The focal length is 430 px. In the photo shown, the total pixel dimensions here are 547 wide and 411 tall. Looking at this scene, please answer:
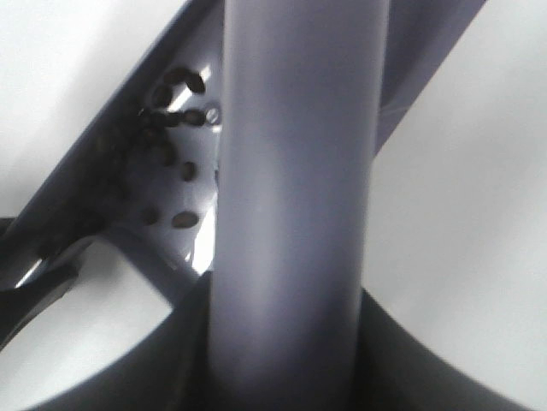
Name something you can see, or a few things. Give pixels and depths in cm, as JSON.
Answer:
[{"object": "brush", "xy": [300, 171], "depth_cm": 7.7}]

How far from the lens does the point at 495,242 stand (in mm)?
196

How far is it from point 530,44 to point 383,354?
0.552 ft

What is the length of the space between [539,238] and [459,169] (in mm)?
46

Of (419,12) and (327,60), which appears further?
(419,12)

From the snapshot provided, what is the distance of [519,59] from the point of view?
0.613 ft

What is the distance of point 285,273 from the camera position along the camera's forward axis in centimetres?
7.8

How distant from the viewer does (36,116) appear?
23.8cm

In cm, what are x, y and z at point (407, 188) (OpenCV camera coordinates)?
(6.2, -0.1, 19.9)

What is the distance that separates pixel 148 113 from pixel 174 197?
4.5 cm

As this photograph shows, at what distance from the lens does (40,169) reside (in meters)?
0.240

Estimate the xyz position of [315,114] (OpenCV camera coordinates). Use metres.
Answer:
(0.008, -0.014, 0.076)

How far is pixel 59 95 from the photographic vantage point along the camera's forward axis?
0.772ft

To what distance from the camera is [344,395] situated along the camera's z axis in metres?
0.086

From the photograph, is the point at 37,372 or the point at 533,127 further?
the point at 37,372

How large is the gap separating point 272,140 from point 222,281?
0.095ft

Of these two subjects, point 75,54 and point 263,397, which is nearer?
point 263,397

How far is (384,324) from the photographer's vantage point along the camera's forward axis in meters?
0.088
